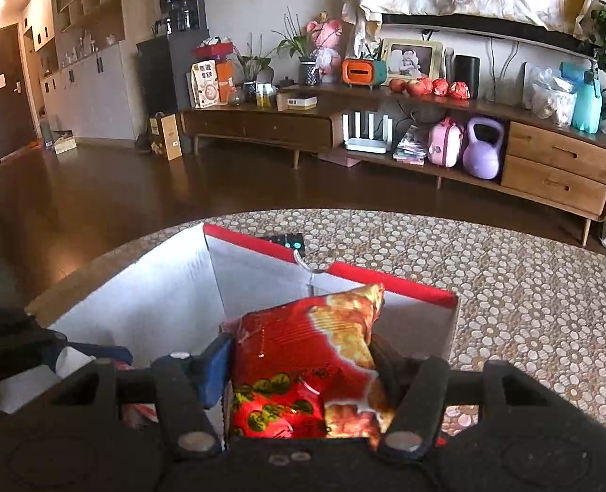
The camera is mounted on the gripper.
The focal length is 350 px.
> What is the true 3D distance from the spot at pixel (222, 123) to the wooden sideboard at (404, 127), in m? (Use 'not visible' if it's out of view.)
~1.09 meters
